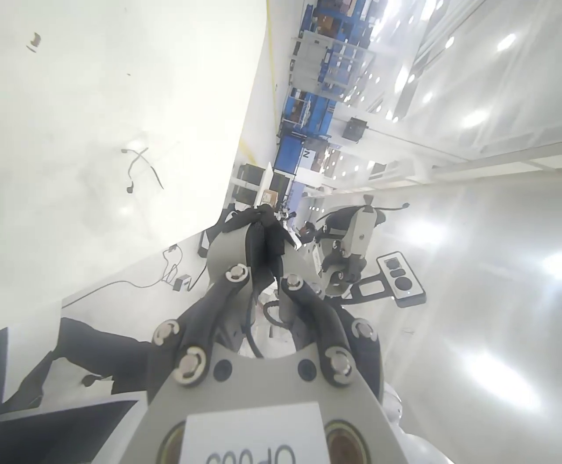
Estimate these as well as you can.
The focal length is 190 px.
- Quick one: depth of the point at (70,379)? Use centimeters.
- 108.7 centimeters.
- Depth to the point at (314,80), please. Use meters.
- 4.448 meters.
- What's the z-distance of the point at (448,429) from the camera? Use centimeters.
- 317.2 centimeters.
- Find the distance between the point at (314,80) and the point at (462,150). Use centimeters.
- 354.2 centimeters.
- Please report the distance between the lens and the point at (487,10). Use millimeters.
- 3883 millimeters.
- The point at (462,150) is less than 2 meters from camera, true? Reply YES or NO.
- NO.
